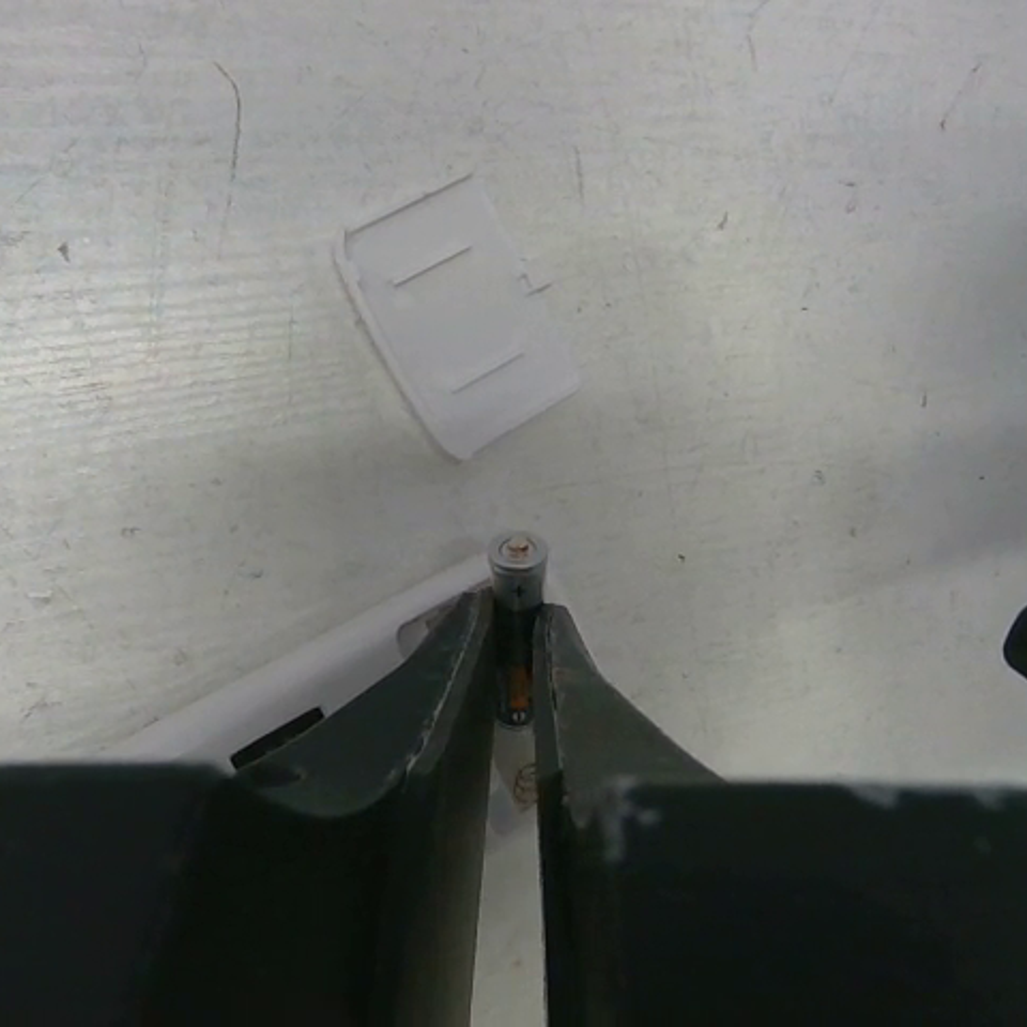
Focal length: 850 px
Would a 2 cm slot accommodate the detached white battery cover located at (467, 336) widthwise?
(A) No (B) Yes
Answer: A
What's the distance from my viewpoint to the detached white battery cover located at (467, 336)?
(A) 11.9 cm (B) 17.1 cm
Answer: B
